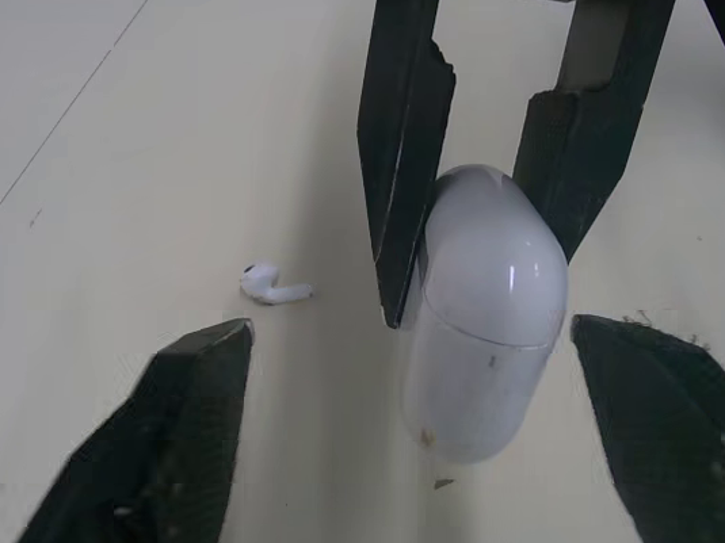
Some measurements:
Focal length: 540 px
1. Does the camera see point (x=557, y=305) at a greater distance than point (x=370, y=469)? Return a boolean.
False
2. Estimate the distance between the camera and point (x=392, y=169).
0.09 meters or so.
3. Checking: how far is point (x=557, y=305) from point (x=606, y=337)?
I'd say 0.01 meters.
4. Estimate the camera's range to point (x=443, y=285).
0.08 meters or so.
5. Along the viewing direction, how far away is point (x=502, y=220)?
Roughly 0.09 meters.
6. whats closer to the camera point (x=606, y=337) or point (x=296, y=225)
Looks like point (x=606, y=337).
